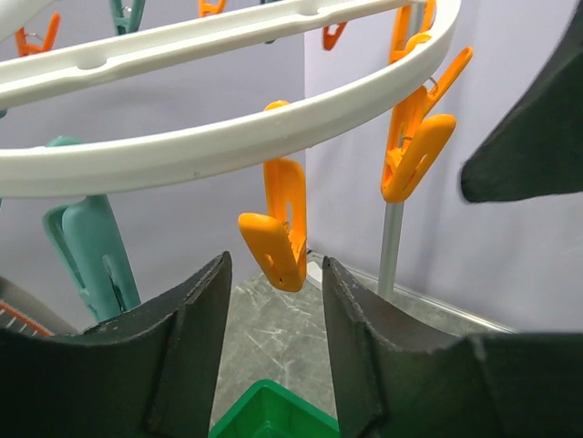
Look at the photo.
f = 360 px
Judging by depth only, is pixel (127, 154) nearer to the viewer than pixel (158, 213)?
yes
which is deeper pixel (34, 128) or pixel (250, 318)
pixel (250, 318)
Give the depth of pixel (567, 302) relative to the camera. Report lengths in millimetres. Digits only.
537
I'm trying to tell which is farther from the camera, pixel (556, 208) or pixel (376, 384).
pixel (556, 208)
